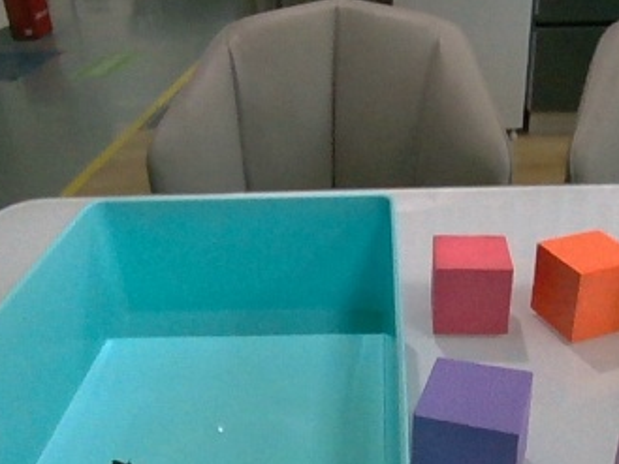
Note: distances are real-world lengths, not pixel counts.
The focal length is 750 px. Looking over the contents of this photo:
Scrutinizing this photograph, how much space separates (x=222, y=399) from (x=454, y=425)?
0.644ft

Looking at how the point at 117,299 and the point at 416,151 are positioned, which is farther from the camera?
the point at 416,151

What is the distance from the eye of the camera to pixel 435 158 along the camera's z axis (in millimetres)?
1009

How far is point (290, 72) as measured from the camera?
1089mm

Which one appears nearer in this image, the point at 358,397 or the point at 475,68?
the point at 358,397

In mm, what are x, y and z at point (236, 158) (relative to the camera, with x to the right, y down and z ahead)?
(-103, -102, 1093)

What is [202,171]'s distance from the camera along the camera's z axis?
1.051m

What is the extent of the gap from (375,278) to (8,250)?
0.400 meters

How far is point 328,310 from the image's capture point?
0.617 m

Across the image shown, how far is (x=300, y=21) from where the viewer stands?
1.099 meters

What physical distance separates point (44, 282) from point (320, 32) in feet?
2.277

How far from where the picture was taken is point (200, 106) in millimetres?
1048

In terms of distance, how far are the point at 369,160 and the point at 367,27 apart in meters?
0.184

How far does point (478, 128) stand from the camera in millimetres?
972

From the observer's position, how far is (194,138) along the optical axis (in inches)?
40.93

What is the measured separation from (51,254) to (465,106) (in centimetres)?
62.1

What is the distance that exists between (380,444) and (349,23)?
75.1 centimetres

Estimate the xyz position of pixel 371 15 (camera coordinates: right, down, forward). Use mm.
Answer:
(88, -300, 1077)

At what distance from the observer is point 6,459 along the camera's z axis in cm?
44.3

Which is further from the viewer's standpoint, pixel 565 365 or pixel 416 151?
pixel 416 151

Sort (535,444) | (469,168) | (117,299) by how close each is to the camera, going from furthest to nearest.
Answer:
(469,168), (117,299), (535,444)

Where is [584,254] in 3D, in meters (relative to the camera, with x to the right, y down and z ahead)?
(0.210, 0.017, 0.561)

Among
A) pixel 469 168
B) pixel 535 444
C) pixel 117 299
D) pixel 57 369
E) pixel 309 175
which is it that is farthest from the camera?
pixel 309 175
